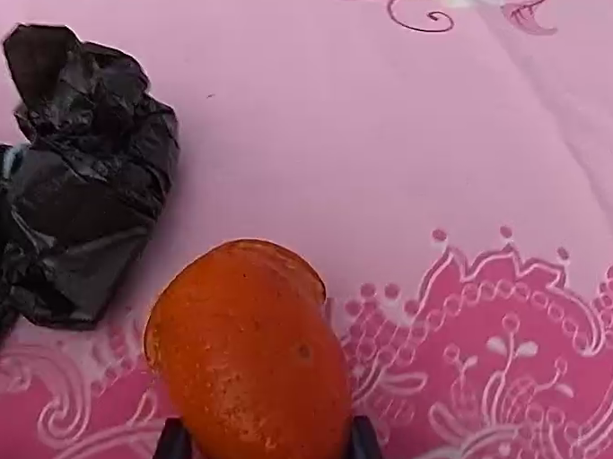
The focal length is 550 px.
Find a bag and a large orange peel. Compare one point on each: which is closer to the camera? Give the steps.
Bag: pixel (89, 177), depth ≈ 13.8 cm
Large orange peel: pixel (252, 373), depth ≈ 10.6 cm
Compare the depths: 10.6 < 13.8
Closer: large orange peel
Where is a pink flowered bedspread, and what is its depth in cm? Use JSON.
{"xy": [538, 157], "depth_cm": 16.5}
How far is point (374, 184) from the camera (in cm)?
16.3
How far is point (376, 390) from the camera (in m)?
0.132
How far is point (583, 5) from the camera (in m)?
0.213
